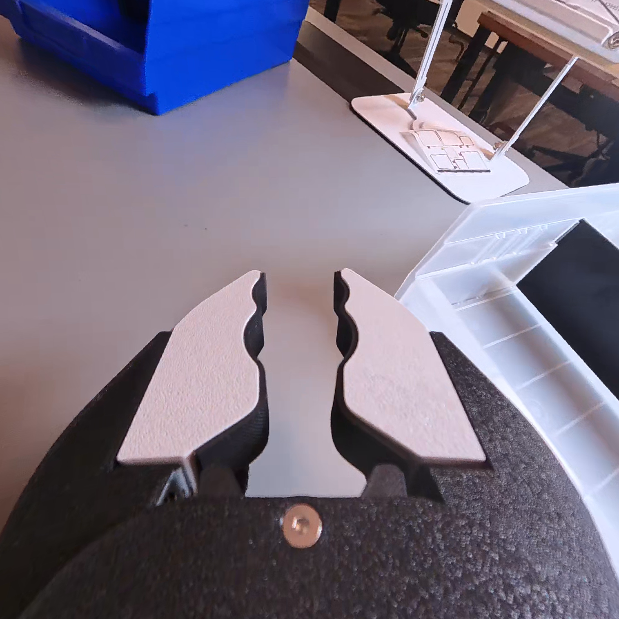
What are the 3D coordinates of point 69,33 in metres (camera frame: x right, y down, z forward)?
(-0.209, -0.241, 0.270)

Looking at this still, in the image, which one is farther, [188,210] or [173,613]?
[188,210]

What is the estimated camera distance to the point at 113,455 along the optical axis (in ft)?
0.208

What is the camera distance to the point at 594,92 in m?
1.219

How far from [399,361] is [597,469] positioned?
0.775 feet

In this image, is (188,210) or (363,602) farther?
(188,210)

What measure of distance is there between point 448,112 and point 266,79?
293mm

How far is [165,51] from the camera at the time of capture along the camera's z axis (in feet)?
0.862

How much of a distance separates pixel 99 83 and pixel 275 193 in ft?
0.721

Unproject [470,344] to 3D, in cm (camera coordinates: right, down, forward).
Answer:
(9.1, 1.9, 19.0)

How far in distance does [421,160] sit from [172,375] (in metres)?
0.407

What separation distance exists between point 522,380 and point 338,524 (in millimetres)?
253

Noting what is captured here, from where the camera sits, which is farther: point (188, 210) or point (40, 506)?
point (188, 210)

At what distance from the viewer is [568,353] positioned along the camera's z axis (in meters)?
0.278

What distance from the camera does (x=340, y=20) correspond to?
3.102 meters

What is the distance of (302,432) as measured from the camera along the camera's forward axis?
190mm

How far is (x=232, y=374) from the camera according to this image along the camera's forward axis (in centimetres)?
8.1

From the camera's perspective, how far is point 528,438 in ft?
0.224

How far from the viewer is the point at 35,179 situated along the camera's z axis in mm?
235

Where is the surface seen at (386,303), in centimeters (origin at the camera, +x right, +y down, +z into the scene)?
(2.5, -0.2, 10.6)

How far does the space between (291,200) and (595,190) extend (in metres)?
0.221
